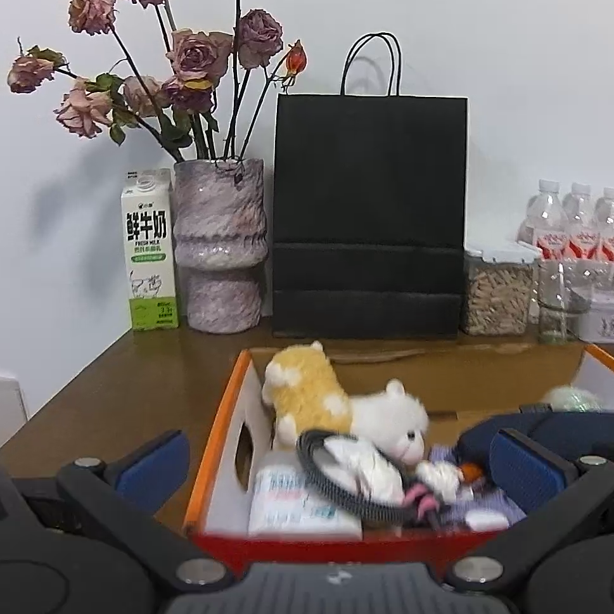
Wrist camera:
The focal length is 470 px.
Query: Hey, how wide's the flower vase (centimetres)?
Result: I'd say 12.8 cm.
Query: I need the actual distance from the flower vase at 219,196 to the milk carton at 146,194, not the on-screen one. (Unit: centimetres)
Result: Roughly 12.2 cm in a straight line.
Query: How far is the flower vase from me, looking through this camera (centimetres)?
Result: 58.8 cm.
